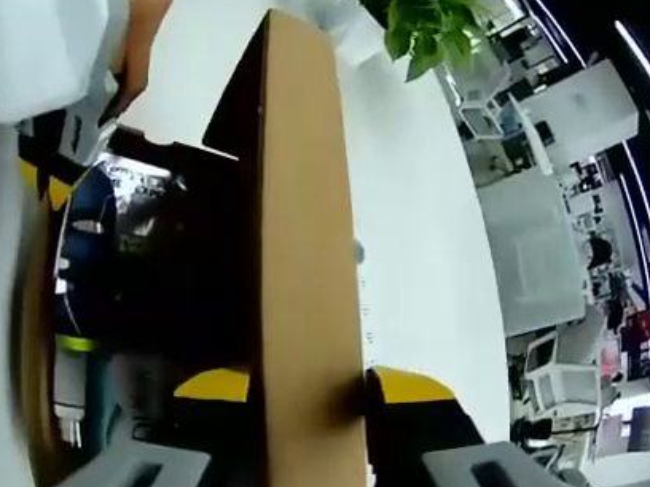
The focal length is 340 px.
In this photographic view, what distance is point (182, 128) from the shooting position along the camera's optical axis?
1.168 ft

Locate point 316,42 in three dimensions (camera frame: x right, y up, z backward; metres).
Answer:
(-0.003, 0.116, -0.169)

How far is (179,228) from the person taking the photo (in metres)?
0.27

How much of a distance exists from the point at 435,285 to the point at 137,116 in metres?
0.57

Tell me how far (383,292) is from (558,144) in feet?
16.03

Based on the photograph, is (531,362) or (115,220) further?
(531,362)

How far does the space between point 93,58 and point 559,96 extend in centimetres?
556.4

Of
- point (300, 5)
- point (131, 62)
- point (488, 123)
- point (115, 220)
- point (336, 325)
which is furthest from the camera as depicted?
point (488, 123)

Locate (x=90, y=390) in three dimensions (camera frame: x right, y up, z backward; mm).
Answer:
(-179, -121, -197)

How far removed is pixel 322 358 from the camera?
0.11 m

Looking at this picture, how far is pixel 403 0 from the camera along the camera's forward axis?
1.529 ft

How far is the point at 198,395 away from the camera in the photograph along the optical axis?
0.09 metres

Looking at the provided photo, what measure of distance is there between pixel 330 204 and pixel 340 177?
15mm

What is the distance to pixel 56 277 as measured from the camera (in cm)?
18.8

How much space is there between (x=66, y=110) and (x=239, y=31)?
42.3cm

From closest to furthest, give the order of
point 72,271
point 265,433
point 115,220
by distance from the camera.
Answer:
point 265,433, point 72,271, point 115,220

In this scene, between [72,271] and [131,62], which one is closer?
[131,62]

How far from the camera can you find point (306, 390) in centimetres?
10.1

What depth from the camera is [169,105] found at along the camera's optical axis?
1.149 ft

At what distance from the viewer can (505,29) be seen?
14.111ft

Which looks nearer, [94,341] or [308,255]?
[308,255]

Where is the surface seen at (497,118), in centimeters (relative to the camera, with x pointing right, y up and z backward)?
(147.7, 101.5, -242.0)

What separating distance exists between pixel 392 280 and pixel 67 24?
52.1 centimetres
